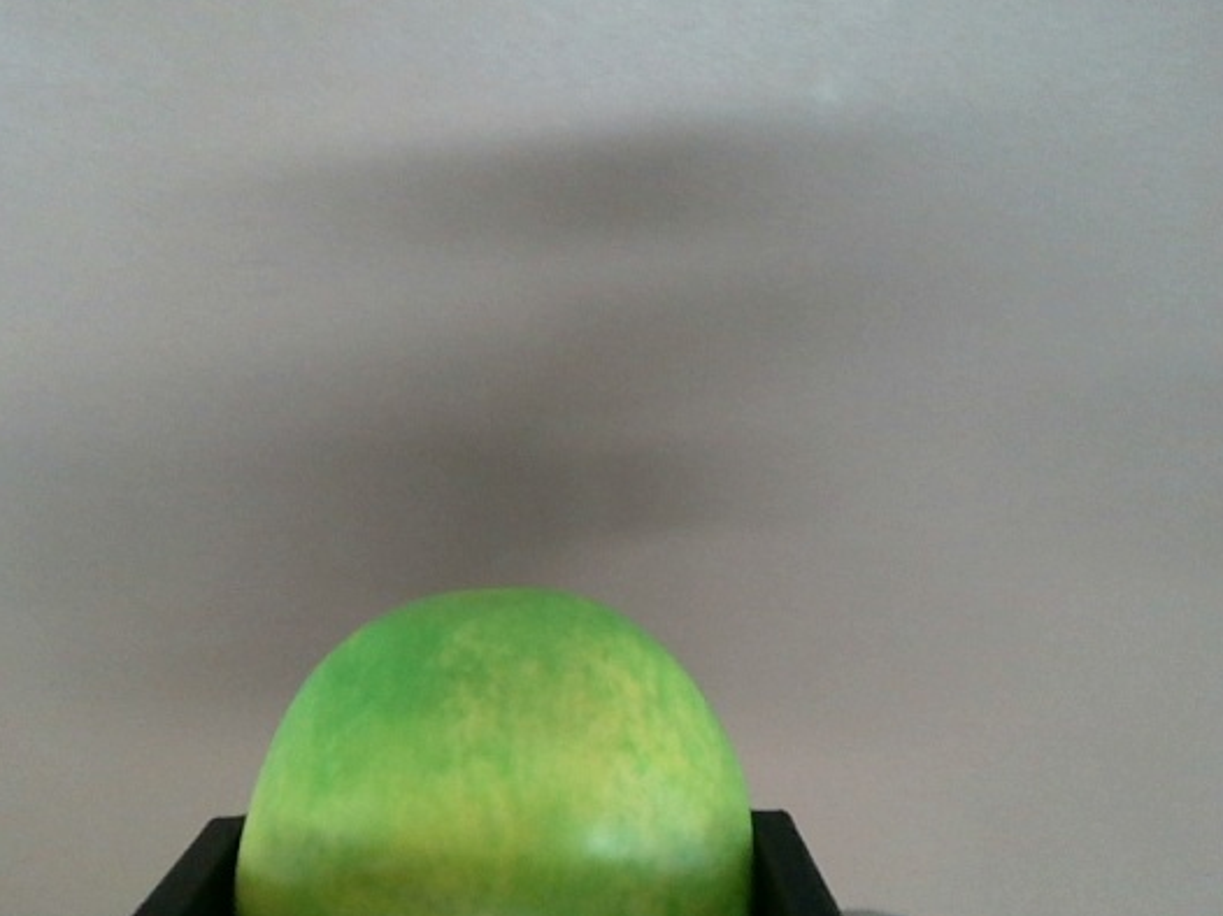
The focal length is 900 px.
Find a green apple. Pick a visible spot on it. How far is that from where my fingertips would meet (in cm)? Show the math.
Where the fingertips would meet: pixel (502, 835), depth ≈ 16.4 cm
Green apple: pixel (496, 866), depth ≈ 11.3 cm
Forward = object depth − fingertip depth = 11.3 − 16.4 = -5.1 cm
Right of the fingertips ≈ 0.3 cm
Down from the fingertips ≈ -1.5 cm
Distance = √(forward² + right² + down²) = √((-5.1)² + 0.3² + (-1.5)²) = 5.3 cm
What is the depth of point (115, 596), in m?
0.407
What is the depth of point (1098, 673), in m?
0.359
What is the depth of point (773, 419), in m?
0.330
